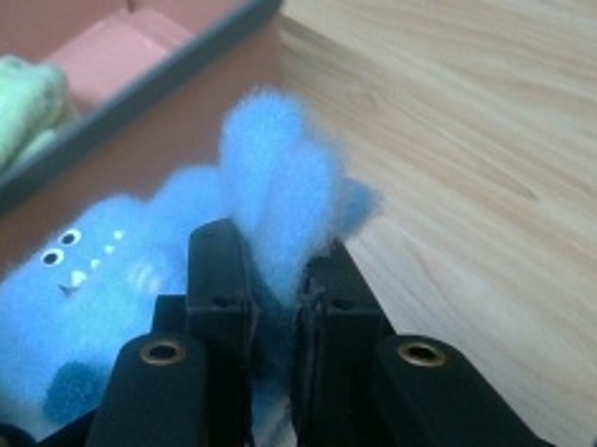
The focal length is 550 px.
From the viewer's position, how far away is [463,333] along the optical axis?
0.241 metres

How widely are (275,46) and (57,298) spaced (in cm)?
20.2

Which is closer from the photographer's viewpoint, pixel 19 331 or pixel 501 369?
pixel 19 331

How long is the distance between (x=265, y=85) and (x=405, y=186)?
0.087 metres

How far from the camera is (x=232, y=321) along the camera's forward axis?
7.3 centimetres

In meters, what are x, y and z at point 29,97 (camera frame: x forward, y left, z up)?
(0.267, 0.138, 0.065)

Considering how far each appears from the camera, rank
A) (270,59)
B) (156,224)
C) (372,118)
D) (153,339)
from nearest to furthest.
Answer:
(153,339)
(156,224)
(270,59)
(372,118)

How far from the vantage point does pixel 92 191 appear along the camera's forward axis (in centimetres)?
23.7

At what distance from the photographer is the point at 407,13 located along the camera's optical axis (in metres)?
0.360

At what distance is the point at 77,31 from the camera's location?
375 millimetres

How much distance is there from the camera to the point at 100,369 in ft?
0.301

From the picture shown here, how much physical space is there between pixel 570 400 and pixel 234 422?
188 millimetres

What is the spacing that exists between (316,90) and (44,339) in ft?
0.862

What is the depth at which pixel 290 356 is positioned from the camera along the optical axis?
89mm

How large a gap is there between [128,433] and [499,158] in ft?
0.881

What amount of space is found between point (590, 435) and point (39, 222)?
0.229 metres

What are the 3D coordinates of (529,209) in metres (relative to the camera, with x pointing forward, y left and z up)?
(0.274, -0.103, 0.006)

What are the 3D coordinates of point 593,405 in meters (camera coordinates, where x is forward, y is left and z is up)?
(0.223, -0.108, -0.068)

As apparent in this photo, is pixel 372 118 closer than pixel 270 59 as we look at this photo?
No

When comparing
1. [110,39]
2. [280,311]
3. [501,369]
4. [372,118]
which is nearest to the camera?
[280,311]

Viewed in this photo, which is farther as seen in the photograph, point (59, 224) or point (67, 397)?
point (59, 224)

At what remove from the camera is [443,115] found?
311mm

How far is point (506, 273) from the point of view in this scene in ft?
0.841
